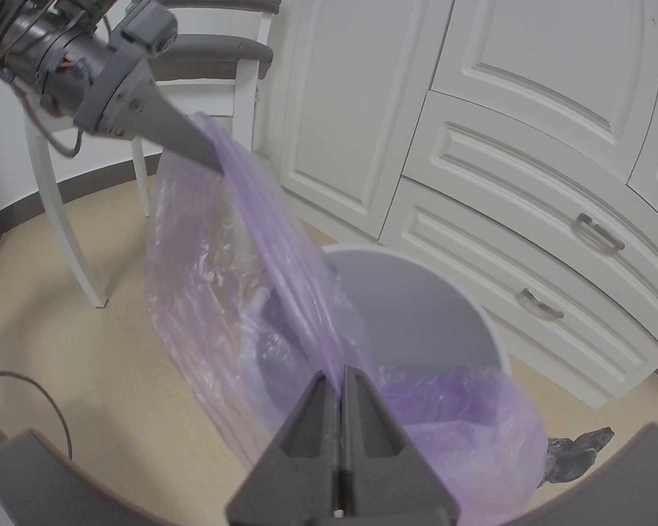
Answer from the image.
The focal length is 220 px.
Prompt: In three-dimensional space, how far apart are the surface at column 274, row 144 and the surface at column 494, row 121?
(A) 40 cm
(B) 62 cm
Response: B

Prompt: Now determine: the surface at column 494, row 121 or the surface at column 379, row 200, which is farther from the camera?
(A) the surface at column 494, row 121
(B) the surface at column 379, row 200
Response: B

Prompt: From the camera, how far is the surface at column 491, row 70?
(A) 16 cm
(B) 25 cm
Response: B

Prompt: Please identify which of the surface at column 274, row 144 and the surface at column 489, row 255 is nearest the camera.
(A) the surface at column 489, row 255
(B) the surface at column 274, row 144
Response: A

